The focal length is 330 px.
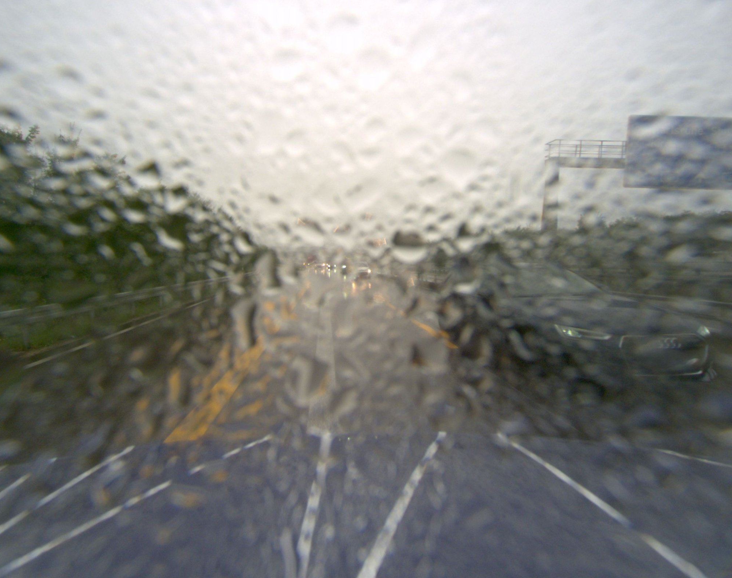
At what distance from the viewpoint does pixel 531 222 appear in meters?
67.1

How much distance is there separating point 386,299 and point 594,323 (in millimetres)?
9485

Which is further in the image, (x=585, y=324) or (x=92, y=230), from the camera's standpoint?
(x=92, y=230)

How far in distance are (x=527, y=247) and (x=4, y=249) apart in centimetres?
6900

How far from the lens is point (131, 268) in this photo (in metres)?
16.5

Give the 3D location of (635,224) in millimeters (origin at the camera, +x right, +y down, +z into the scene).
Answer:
(33843, -8435, 45993)

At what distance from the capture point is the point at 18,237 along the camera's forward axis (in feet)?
30.5

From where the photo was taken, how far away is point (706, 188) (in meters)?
22.2

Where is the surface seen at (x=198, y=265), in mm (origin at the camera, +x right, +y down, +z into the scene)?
(-13992, -1940, 25937)

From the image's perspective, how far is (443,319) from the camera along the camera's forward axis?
7253mm

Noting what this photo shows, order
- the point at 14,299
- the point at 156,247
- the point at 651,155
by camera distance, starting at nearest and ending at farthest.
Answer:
the point at 14,299
the point at 156,247
the point at 651,155

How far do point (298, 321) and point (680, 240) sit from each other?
48999mm

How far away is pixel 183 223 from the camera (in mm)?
22914

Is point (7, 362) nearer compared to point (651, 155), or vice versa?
point (7, 362)

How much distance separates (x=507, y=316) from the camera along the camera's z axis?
4959mm

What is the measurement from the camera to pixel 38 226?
997 centimetres

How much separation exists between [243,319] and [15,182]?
8.35m

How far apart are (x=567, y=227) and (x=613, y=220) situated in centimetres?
1754

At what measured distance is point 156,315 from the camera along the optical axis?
35.4 ft

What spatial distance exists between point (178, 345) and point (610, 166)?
85.4ft

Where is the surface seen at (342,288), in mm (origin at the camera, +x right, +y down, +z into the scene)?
(-1575, -46, 20291)

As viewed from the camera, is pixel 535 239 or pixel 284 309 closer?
pixel 284 309

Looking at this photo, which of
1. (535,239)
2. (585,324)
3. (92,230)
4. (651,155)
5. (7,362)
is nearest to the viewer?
(585,324)
